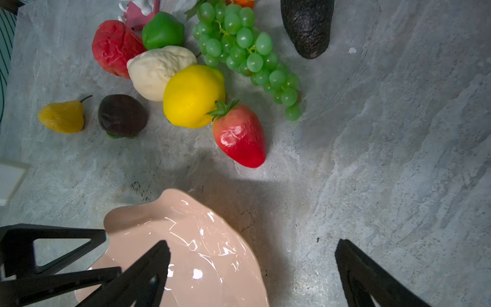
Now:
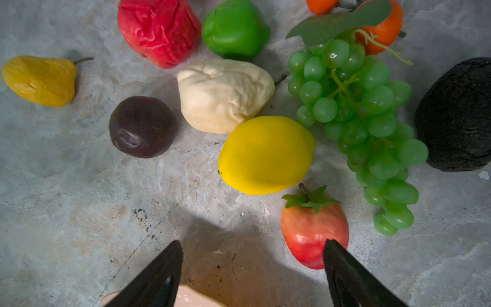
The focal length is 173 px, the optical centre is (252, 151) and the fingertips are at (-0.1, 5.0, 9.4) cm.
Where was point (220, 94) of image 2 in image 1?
[149, 64]
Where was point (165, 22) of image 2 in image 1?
[117, 43]
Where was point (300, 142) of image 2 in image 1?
[206, 74]
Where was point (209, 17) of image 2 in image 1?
[143, 31]
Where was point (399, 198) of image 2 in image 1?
[276, 81]
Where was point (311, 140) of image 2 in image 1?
[217, 73]
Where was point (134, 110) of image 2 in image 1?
[110, 100]
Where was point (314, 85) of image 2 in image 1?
[204, 36]
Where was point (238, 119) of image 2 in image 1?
[168, 79]
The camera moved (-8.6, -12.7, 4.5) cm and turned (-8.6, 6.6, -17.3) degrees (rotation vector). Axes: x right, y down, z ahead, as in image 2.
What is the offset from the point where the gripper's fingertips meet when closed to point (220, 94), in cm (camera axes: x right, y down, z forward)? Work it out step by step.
In image 1: (149, 64)
Lens distortion: small
Corrected for the turn = (149, 64) rotated by (8.6, -6.6, 17.3) degrees = (148, -16)
Parallax in y = -16 - 94 = -110 px
Pixels from centre = -16 - 151 = -167 px
Depth = (focal length · move down - pixels from centre · move ahead) / parallax = (173 · (-12.7) - (-167) · 4.5) / (-110) = (-2197.1 - (-751.5)) / (-110) = -1445.6 / (-110) = 13.1 cm
Right of the camera ≈ -2.5 cm
Down from the camera ≈ -4.0 cm
Offset = (right, down, depth) - fingertips = (-2.5, -4.0, 13.1) - (-0.1, 5.0, 9.4) = (-2.4, -9.0, 3.7) cm
Between the fingers? no
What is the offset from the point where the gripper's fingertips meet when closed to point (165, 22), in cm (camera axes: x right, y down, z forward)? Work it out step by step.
In image 1: (117, 43)
Lens distortion: small
Corrected for the turn = (117, 43) rotated by (8.6, -6.6, 17.3) degrees = (113, -61)
Parallax in y = -61 - 22 = -83 px
Pixels from centre = -61 - 151 = -212 px
Depth = (focal length · move down - pixels from centre · move ahead) / parallax = (173 · (-12.7) - (-212) · 4.5) / (-83) = (-2197.1 - (-954)) / (-83) = -1243.1 / (-83) = 15.0 cm
Right of the camera ≈ -7.6 cm
Down from the camera ≈ -10.5 cm
Offset = (right, down, depth) - fingertips = (-7.6, -10.5, 15.0) - (-0.1, 5.0, 9.4) = (-7.5, -15.5, 5.6) cm
Between the fingers? no
